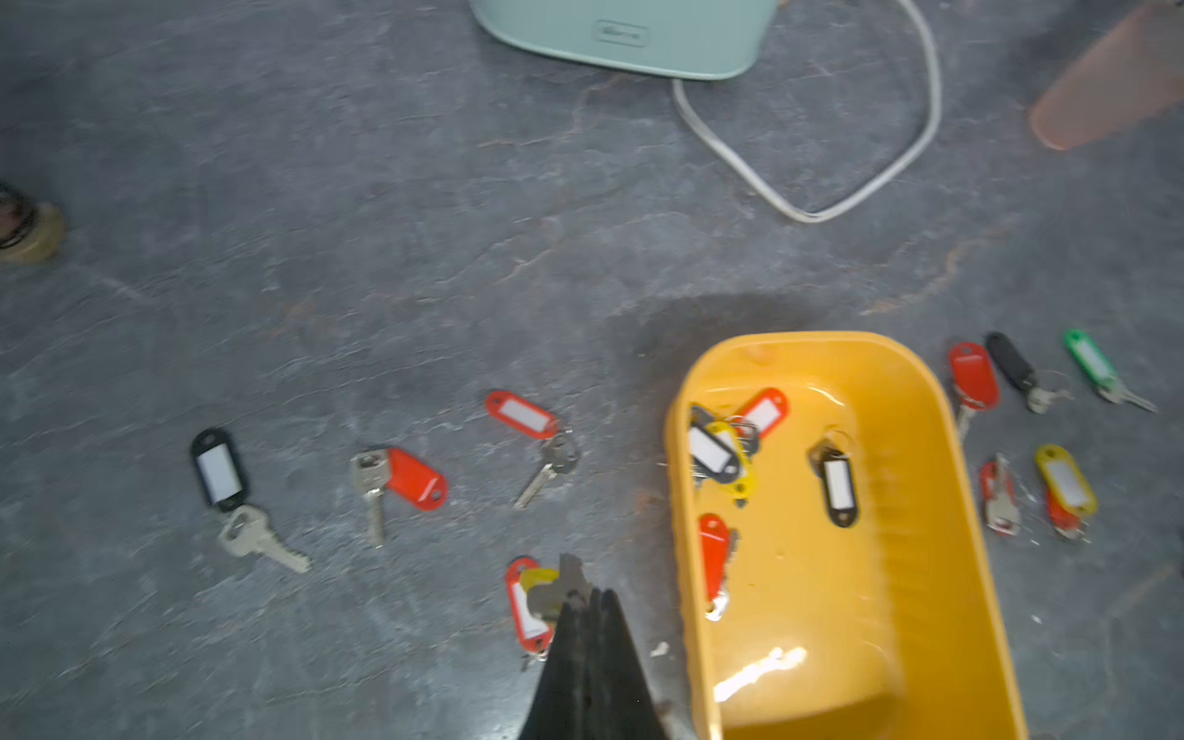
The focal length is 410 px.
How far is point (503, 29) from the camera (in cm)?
29.4
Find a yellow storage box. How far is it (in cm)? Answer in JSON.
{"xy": [857, 643], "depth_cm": 26.8}
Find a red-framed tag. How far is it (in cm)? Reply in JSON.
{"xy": [536, 633], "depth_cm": 24.5}
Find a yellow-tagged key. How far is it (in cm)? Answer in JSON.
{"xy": [1070, 489], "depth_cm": 30.4}
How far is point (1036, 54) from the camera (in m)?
0.404
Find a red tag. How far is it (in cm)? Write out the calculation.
Location: (512, 409)
Edge pixels: (487, 397), (555, 433)
Size in the image = sqrt((555 - 487)^2 + (433 - 397)^2) = 77 px
Actual size: about 4.9 cm
Distance = focal length * actual size / size in the image = 410 * 4.9 / 77 = 26.1 cm
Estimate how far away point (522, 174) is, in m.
0.310
